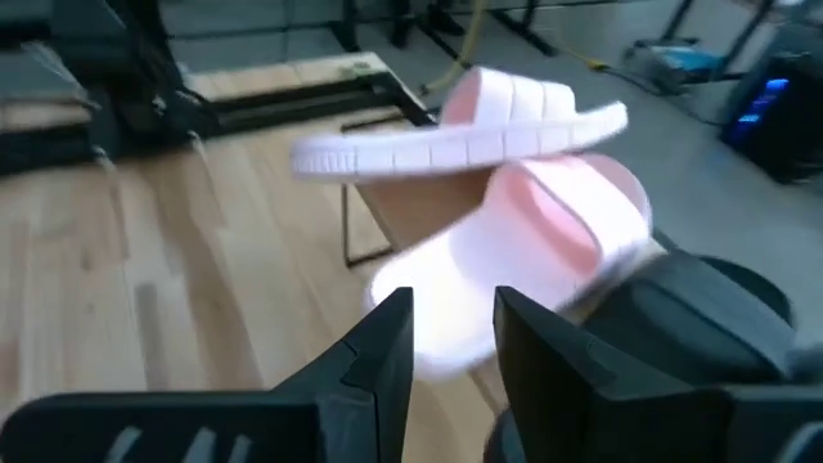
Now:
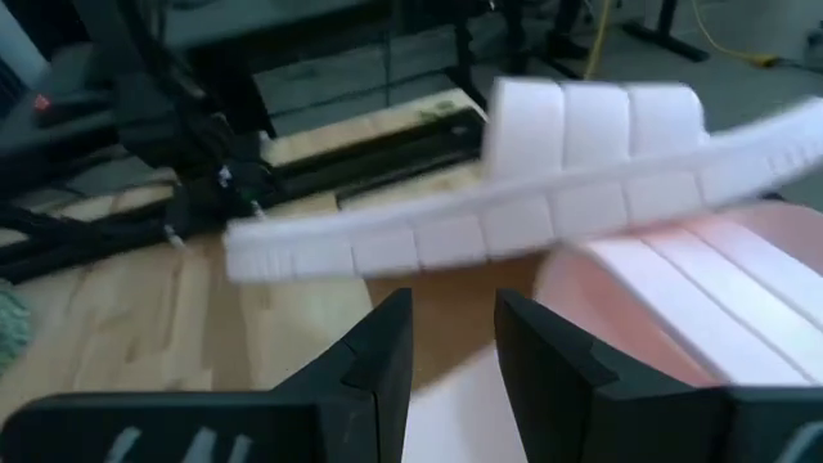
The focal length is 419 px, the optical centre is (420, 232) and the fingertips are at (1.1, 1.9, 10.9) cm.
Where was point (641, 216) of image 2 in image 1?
[544, 150]
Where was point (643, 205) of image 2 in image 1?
[546, 144]
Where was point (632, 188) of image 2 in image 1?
[541, 135]
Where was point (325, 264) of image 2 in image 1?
[374, 166]
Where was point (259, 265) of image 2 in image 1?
[325, 164]
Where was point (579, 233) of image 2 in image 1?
[514, 157]
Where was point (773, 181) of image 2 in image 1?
[600, 140]
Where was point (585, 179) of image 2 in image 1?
[520, 127]
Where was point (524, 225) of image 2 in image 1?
[489, 150]
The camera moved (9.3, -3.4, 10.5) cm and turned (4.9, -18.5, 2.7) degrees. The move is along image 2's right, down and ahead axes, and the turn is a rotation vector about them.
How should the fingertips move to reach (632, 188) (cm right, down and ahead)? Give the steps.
Same point in image 1: (541, 135)
Lens distortion: small
With the camera's turn undone = (541, 135) rotated by (-4.9, 18.5, -2.7) degrees = (700, 150)
Parallax in x = 700 - 632 = 68 px
Pixels from centre = 700 - 420 = 280 px
Depth = (focal length * move right - pixels from centre * move ahead) / parallax = (419 * 9.3 - 280 * 10.5) / 68 = (3896.7 - 2940) / 68 = 956.7 / 68 = 14.1 cm
Right of the camera = (x - centre x) * depth / focal length = (632 - 420) * 14.1 / 419 = 7.1 cm
Down from the camera = (y - centre y) * depth / focal length = (188 - 232) * 14.1 / 419 = -1.5 cm
Offset = (right, down, depth) - fingertips = (7.1, -1.5, 14.1) - (1.1, 1.9, 10.9) = (6.0, -3.4, 3.2) cm
Is that point where the fingertips would close? no
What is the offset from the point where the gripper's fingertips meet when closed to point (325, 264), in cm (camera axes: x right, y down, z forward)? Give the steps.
Same point in image 1: (374, 166)
Lens distortion: small
With the camera's turn undone = (374, 166) rotated by (-4.9, 18.5, -2.7) degrees = (508, 201)
Parallax in x = 508 - 325 = 183 px
Pixels from centre = 508 - 420 = 88 px
Depth = (focal length * move right - pixels from centre * move ahead) / parallax = (419 * 9.3 - 88 * 10.5) / 183 = (3896.7 - 924) / 183 = 2972.7 / 183 = 16.2 cm
Right of the camera = (x - centre x) * depth / focal length = (325 - 420) * 16.2 / 419 = -3.7 cm
Down from the camera = (y - centre y) * depth / focal length = (264 - 232) * 16.2 / 419 = 1.2 cm
Offset = (right, down, depth) - fingertips = (-3.7, 1.2, 16.2) - (1.1, 1.9, 10.9) = (-4.8, -0.7, 5.3) cm
Is that point where the fingertips would close? no
